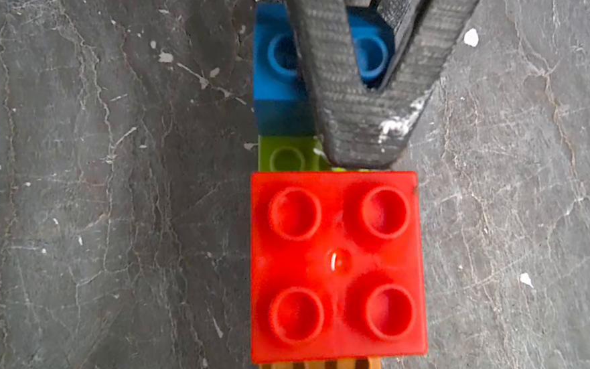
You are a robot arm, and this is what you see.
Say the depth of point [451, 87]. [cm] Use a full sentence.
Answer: Point [451, 87] is at a depth of 18.1 centimetres.
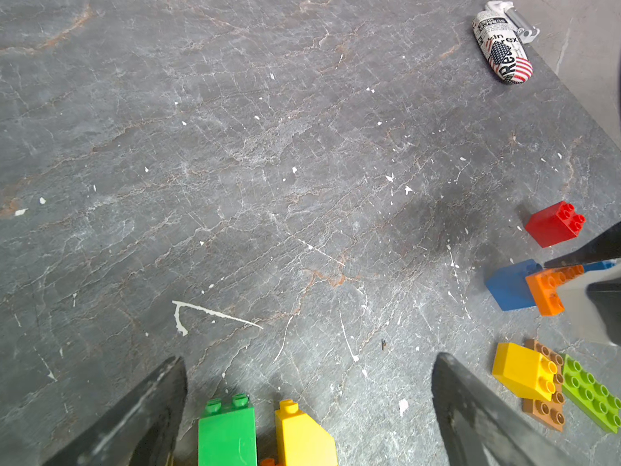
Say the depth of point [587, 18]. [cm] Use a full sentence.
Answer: Point [587, 18] is at a depth of 51.2 centimetres.
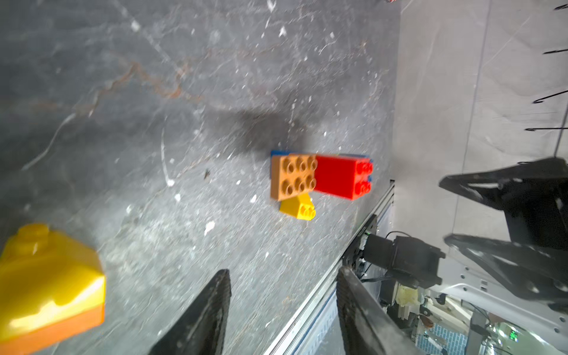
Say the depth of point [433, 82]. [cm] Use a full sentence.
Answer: Point [433, 82] is at a depth of 56.2 centimetres.
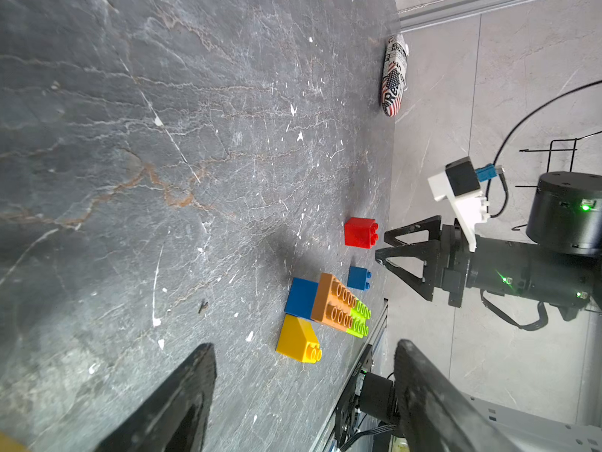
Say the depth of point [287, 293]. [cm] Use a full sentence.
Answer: Point [287, 293] is at a depth of 24.1 centimetres.
